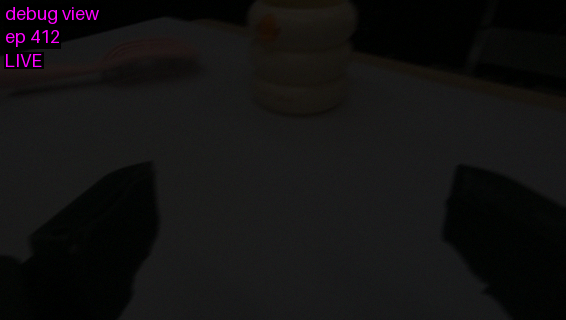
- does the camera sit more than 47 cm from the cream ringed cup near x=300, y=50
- no
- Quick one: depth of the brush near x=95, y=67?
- approximately 38.1 cm
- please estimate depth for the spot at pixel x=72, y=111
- approximately 34.2 cm
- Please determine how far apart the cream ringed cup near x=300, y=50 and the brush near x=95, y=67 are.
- approximately 24.6 cm
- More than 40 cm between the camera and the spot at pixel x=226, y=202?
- no
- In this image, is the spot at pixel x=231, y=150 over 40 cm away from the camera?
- no
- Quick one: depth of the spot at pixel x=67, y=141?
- approximately 29.6 cm
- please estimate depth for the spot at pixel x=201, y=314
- approximately 16.9 cm
